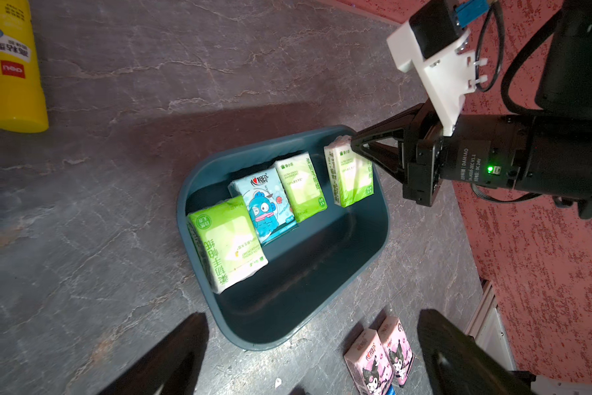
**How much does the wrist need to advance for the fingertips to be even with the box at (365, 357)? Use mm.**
About 110 mm

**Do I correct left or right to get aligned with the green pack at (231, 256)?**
Left

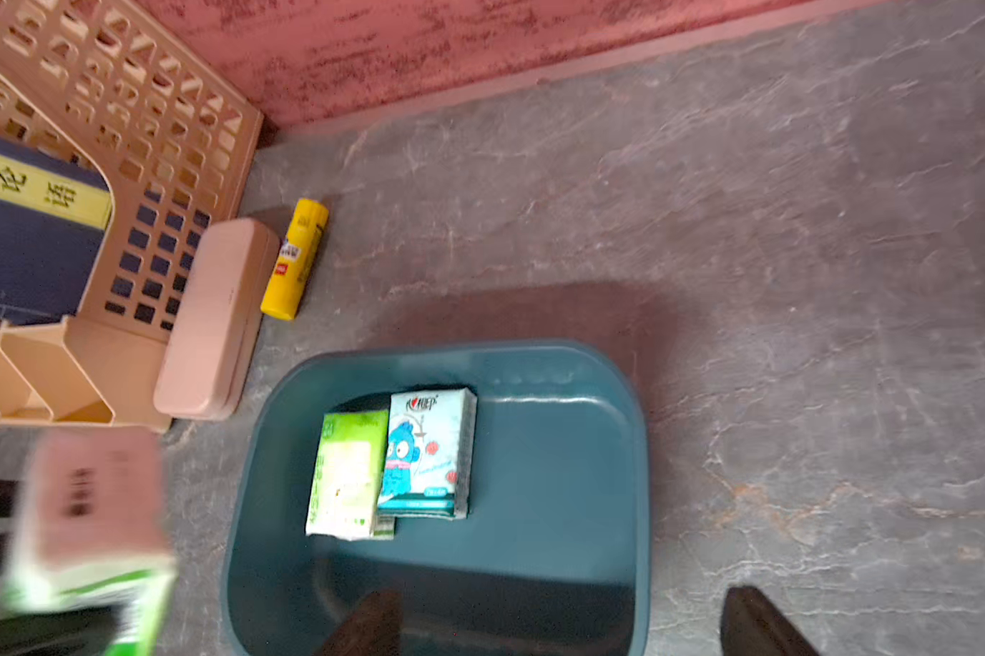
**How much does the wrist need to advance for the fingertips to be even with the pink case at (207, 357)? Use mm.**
About 279 mm

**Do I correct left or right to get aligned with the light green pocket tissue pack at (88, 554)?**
Left

